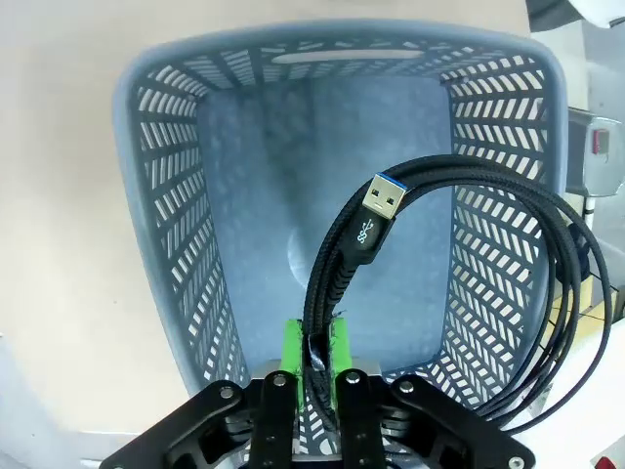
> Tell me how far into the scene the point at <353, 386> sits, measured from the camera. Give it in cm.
About 9.8 centimeters.
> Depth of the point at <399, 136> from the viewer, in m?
About 0.265 meters.
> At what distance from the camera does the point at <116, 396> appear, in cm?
About 32.6 centimeters.
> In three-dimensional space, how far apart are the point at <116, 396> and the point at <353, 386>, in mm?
About 348 millimeters.
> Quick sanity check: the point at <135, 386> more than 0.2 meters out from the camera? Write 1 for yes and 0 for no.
1
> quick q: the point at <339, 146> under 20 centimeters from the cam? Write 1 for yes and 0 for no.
0
